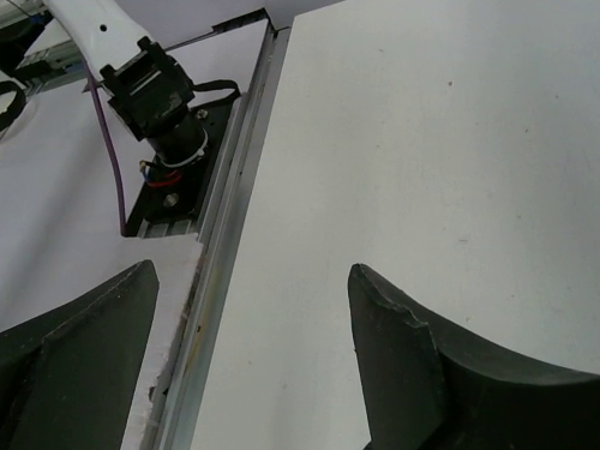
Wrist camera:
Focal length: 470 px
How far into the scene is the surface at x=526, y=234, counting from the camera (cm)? 35.9cm.
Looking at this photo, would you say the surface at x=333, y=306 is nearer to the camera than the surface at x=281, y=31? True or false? True.
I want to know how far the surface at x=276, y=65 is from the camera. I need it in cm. 66.6cm.
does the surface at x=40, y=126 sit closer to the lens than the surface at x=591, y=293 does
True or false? False.
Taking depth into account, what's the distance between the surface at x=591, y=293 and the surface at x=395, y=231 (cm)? 14.5cm.
